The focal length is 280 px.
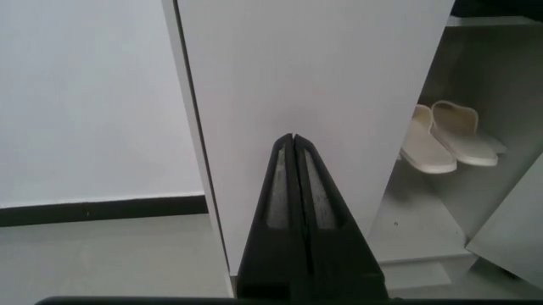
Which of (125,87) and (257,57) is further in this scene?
(125,87)

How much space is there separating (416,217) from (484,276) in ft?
0.77

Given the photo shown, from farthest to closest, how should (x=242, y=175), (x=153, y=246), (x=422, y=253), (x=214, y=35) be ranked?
1. (x=153, y=246)
2. (x=422, y=253)
3. (x=242, y=175)
4. (x=214, y=35)

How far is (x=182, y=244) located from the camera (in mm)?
649

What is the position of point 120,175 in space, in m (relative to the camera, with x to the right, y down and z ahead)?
(-0.337, 0.045, 0.624)

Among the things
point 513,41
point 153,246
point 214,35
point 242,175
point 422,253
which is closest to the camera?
point 214,35

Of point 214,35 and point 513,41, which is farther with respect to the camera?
point 513,41

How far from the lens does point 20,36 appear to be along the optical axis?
0.44 metres

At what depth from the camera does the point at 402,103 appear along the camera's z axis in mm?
277

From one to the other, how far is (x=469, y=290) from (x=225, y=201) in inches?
22.72

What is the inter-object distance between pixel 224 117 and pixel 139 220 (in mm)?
556

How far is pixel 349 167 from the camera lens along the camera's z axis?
0.32 metres

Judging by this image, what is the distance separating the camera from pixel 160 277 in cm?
59.5

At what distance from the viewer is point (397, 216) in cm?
55.4

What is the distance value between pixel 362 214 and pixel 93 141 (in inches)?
20.84

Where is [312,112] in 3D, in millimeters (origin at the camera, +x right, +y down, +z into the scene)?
(40, -42, 271)

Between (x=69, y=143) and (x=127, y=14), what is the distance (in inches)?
11.82

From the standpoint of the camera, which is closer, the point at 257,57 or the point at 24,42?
the point at 257,57

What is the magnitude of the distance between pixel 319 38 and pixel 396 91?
0.317 feet

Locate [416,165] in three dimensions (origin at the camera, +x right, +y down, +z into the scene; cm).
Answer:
(19.4, 1.3, 37.2)

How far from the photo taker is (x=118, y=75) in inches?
19.08

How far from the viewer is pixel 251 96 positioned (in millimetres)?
252

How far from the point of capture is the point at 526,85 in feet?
1.26
